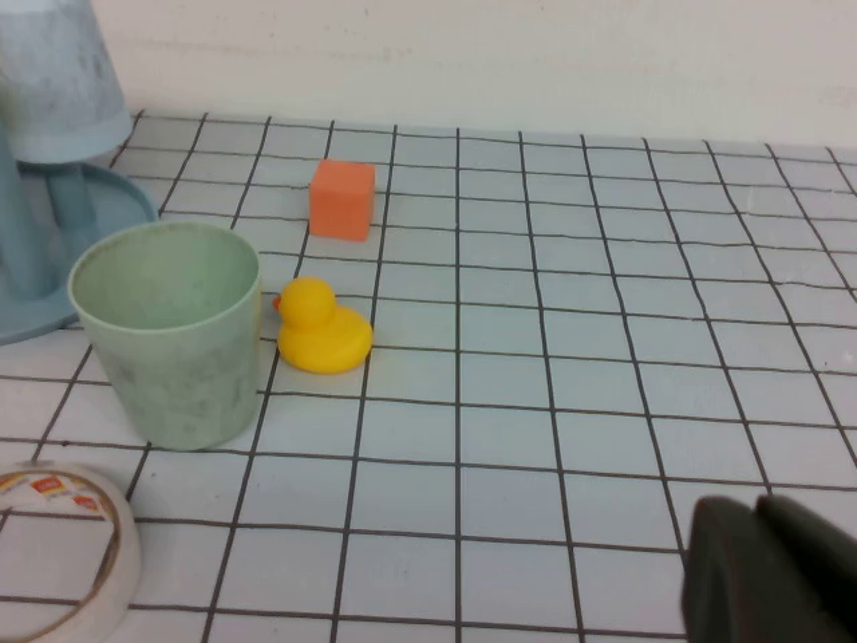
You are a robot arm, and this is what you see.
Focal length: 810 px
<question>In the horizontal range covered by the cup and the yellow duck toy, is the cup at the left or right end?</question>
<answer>Left.</answer>
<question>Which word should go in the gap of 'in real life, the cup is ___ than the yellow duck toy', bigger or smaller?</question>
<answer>Bigger.</answer>
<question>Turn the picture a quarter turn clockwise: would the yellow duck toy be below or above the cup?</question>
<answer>Below.</answer>
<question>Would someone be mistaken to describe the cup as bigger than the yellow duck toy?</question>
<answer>No.</answer>
